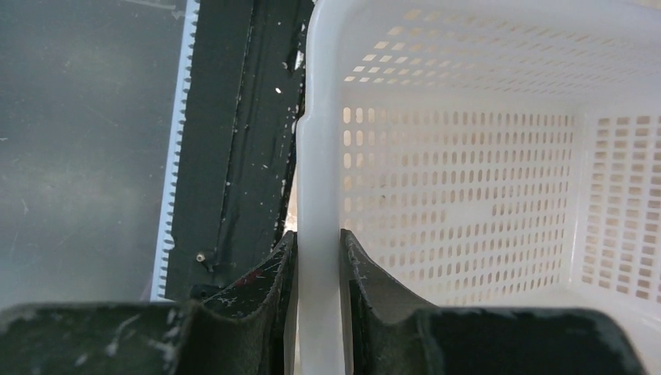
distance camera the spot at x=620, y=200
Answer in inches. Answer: approx. 12.1 in
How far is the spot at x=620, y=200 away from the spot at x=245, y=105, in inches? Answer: approx. 14.5 in
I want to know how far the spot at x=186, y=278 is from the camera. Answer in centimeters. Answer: approx. 37.2 cm
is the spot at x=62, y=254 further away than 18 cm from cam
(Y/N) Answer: Y
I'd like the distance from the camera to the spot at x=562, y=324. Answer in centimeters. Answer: approx. 3.3 cm
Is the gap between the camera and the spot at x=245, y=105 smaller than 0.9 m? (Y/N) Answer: Y
